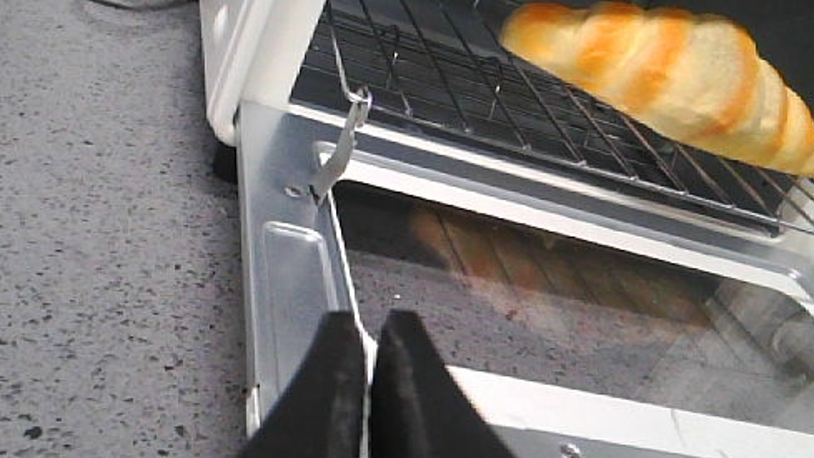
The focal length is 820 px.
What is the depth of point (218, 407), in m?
0.227
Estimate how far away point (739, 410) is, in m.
0.319
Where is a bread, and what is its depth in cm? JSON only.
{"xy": [684, 72], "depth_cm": 33.5}
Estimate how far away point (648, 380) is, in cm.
31.5
